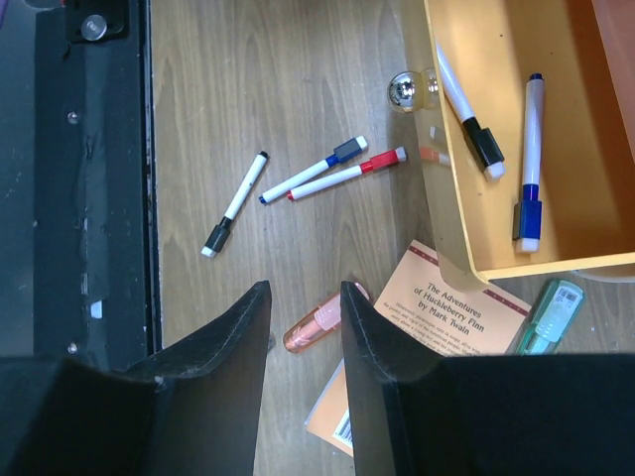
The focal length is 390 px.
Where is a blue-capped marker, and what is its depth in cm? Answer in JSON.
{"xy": [528, 210], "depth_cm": 22.5}
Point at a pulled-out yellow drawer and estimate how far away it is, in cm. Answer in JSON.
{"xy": [497, 42], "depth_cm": 25.2}
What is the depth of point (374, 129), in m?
0.362
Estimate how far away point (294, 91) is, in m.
0.380
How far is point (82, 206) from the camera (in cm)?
40.0
